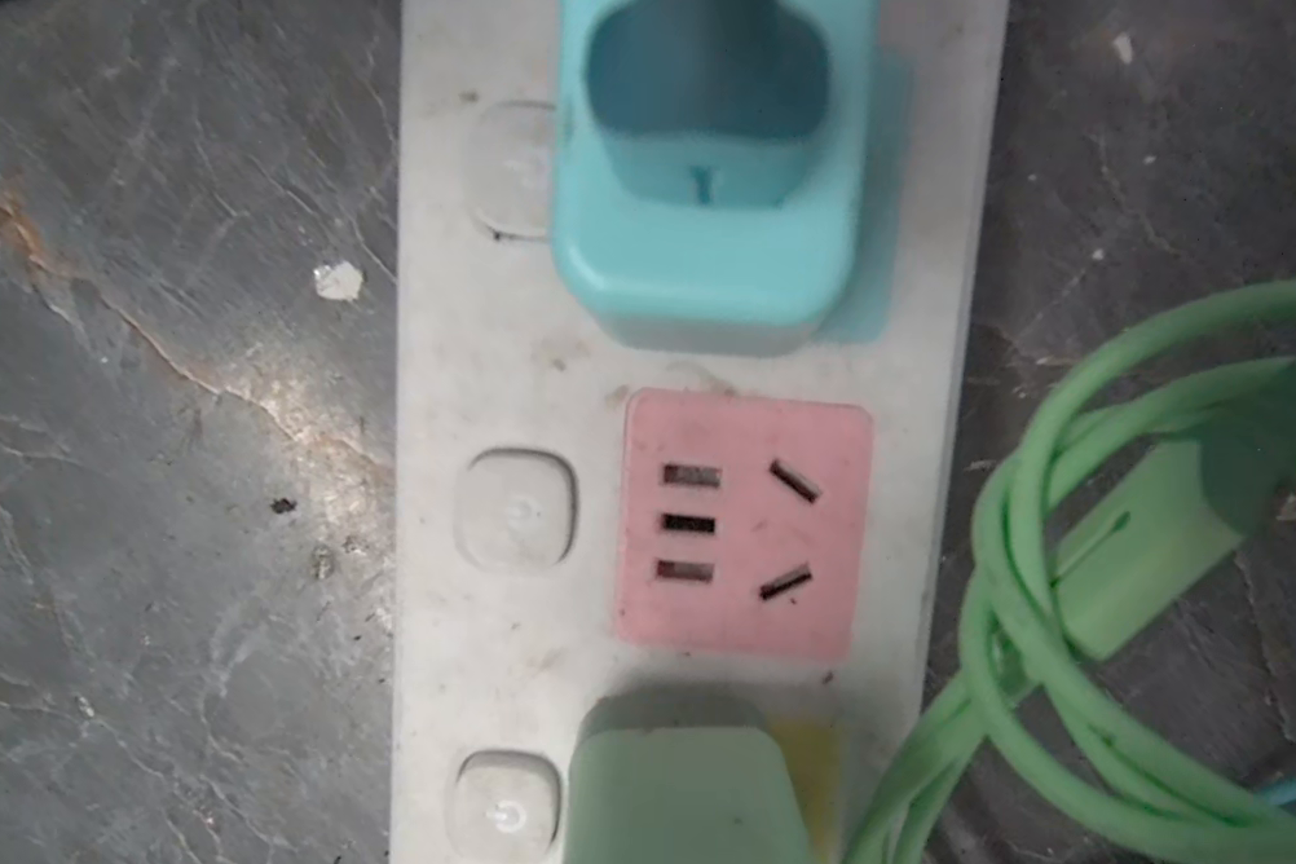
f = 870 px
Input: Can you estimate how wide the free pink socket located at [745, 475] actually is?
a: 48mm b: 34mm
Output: b
